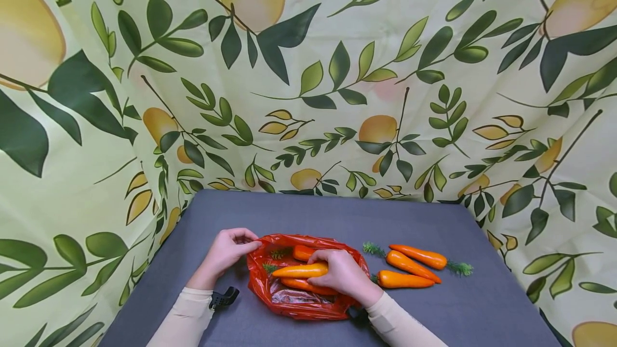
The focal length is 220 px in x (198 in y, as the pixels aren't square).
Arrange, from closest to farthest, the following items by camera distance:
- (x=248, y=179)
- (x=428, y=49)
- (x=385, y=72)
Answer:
(x=428, y=49) → (x=385, y=72) → (x=248, y=179)

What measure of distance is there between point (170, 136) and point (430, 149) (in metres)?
0.770

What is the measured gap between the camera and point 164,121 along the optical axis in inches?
23.59

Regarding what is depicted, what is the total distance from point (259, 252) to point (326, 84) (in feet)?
1.584

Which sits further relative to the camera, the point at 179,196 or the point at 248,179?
the point at 248,179

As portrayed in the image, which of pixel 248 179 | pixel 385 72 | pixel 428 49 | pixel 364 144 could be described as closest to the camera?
pixel 428 49

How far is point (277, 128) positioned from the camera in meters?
0.614

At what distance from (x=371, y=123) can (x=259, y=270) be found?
499 millimetres

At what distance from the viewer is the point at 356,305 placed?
1.637 ft

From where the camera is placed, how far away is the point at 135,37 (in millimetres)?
462

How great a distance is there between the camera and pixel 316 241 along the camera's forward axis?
0.572 metres

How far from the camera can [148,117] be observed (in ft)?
1.793

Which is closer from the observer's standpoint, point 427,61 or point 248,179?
point 427,61

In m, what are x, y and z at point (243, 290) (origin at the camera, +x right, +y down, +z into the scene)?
(-0.158, 0.323, 0.557)

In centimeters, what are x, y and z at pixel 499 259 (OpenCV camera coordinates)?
(55.5, 27.5, 64.4)

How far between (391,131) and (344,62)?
0.787 feet

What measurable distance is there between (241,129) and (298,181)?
0.950 ft

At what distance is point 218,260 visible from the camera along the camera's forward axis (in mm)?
485

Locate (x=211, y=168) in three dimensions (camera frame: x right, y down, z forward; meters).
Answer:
(-0.330, -0.021, 0.767)

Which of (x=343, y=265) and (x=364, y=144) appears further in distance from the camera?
(x=364, y=144)

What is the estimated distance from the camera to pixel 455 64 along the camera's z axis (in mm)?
487

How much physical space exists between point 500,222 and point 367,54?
0.638 m

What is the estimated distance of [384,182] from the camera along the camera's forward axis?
0.786m
